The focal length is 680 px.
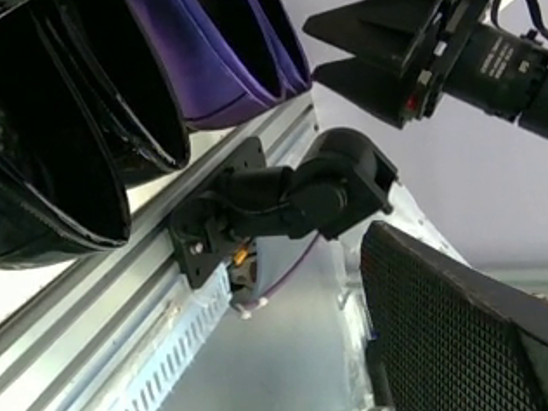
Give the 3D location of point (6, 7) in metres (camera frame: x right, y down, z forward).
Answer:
(-0.107, -0.079, 0.254)

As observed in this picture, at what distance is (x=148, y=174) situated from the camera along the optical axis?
1.183ft

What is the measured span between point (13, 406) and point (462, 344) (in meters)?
0.338

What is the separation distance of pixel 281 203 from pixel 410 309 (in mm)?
454

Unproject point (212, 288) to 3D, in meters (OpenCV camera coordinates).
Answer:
(-0.056, 0.073, 0.609)

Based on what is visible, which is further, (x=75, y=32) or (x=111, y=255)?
(x=111, y=255)

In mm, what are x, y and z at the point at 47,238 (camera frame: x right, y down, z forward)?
(-99, 15, 291)

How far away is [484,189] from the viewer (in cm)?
92.5

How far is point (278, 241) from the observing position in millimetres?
759

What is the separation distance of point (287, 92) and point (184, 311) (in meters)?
0.198

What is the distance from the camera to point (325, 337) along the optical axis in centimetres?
89.3

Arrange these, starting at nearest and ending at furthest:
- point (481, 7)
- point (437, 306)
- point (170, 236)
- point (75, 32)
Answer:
point (437, 306)
point (75, 32)
point (481, 7)
point (170, 236)

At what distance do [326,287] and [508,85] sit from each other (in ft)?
1.568

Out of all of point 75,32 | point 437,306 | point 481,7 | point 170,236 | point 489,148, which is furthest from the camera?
point 489,148

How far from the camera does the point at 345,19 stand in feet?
1.566

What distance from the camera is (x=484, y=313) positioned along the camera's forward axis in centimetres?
9.9

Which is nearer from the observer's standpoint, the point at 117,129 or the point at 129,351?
the point at 117,129

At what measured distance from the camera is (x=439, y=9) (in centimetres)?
46.4

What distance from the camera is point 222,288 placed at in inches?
24.73

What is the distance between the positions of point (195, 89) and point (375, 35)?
0.133 metres

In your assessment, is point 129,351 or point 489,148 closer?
point 129,351

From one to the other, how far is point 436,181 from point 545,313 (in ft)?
2.805

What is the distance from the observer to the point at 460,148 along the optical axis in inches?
35.70
